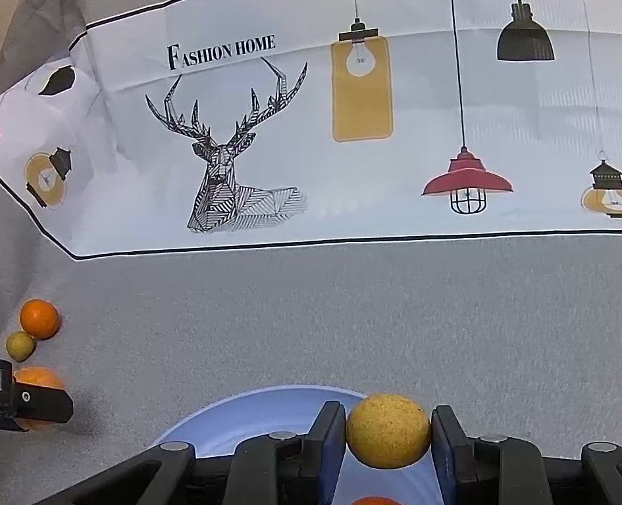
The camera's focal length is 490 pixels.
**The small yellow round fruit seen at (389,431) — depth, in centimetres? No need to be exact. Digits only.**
12

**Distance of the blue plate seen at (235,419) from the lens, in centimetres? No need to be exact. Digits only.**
28

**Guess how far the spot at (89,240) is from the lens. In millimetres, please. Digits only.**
518

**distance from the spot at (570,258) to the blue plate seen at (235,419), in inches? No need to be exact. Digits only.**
11

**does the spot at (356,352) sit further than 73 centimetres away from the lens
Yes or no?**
no

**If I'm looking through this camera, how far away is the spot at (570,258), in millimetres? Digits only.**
344

